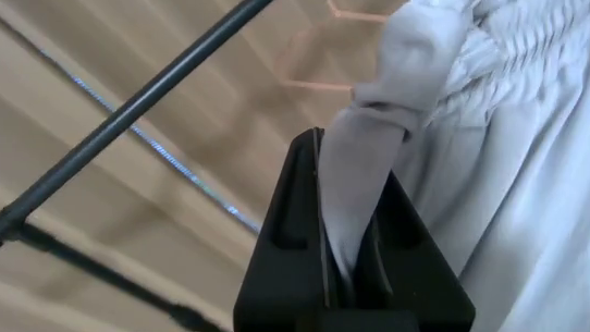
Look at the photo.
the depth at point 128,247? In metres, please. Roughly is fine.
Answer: 0.68 metres
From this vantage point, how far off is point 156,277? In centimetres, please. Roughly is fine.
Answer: 73 centimetres
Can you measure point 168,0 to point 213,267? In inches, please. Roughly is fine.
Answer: 21 inches
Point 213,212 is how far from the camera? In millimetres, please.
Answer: 697 millimetres
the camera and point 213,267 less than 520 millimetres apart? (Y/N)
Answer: N
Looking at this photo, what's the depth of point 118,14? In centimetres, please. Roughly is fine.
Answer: 47 centimetres
